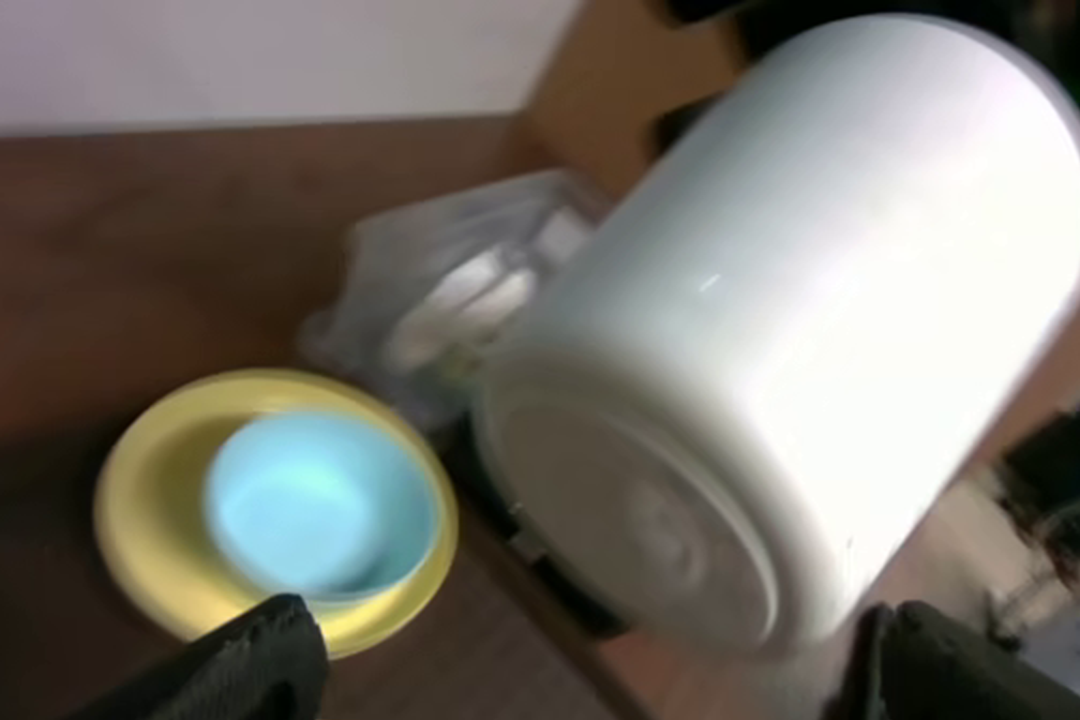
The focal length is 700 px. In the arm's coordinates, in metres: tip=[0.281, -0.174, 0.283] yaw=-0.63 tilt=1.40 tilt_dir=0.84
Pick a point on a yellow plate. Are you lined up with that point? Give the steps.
Yellow plate: pixel (170, 568)
Where the gripper would land, going straight down: (594, 632)
Offset right in the image ≈ -0.079 m
Offset up in the image ≈ 0.159 m
Image right, in the arm's axes = (cos(yaw), sin(yaw)) = (cos(-0.63), sin(-0.63)) = (0.808, -0.589)
Image up, in the arm's axes = (-sin(yaw), cos(yaw)) = (0.589, 0.808)
Move = offset right × image right + offset up × image up = -0.079 × (0.808, -0.589) + 0.159 × (0.589, 0.808) = (0.030, 0.175) m
Target = tip + move = (0.281, -0.174) + (0.030, 0.175) = (0.311, 0.001) m
Distance to move = √(0.030² + 0.175²) = 0.178 m
Lined up (within 0.02 m)? 0.178 ≥ 0.02, so no
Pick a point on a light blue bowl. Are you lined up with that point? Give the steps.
Light blue bowl: pixel (322, 502)
Where the gripper would land, going straight down: (594, 632)
Offset right in the image ≈ -0.025 m
Offset up in the image ≈ 0.231 m
Image right, in the arm's axes = (cos(yaw), sin(yaw)) = (cos(-0.63), sin(-0.63)) = (0.808, -0.589)
Image up, in the arm's axes = (-sin(yaw), cos(yaw)) = (0.589, 0.808)
Move = offset right × image right + offset up × image up = -0.025 × (0.808, -0.589) + 0.231 × (0.589, 0.808) = (0.116, 0.201) m
Target = tip + move = (0.281, -0.174) + (0.116, 0.201) = (0.397, 0.027) m
Distance to move = √(0.116² + 0.201²) = 0.232 m
Lined up (within 0.02 m)? 0.232 ≥ 0.02, so no
